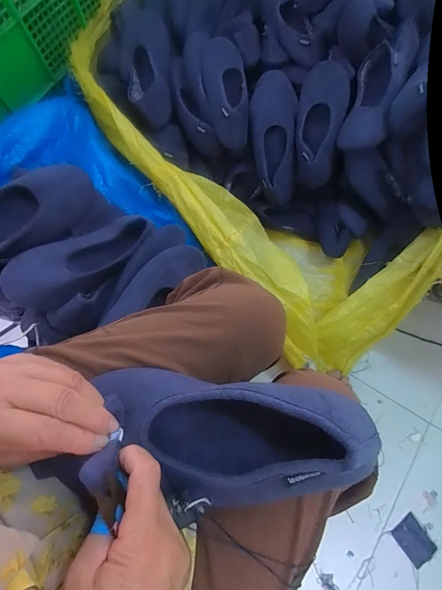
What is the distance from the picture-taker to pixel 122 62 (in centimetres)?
82.3

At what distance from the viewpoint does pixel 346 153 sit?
689 millimetres

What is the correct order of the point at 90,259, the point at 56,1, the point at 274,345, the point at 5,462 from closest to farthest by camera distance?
the point at 5,462, the point at 274,345, the point at 90,259, the point at 56,1

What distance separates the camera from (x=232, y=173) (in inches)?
30.91

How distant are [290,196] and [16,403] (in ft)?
2.366

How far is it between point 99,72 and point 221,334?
2.999 feet

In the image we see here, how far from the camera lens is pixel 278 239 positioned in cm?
81.8

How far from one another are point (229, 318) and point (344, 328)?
0.466 meters

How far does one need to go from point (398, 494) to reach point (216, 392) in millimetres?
680

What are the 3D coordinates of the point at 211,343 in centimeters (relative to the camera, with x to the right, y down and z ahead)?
(-0.9, 4.6, 29.5)

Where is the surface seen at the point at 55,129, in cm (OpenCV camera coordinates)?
(-36.5, -36.4, 68.5)

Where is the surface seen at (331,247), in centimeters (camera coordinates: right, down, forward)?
(27.7, -11.9, 77.8)

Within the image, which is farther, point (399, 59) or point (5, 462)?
point (399, 59)

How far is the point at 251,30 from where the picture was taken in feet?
2.499

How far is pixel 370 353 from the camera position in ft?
2.453

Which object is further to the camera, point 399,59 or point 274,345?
point 399,59

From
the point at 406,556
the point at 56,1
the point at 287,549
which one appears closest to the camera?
the point at 287,549

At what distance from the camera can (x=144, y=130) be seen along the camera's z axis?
762 mm

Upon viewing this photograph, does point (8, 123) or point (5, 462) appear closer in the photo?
point (5, 462)

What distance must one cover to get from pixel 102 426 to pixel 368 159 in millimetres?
734

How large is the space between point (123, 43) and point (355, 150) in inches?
26.35

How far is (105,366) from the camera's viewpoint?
0.284 metres

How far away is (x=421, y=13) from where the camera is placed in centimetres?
69.8
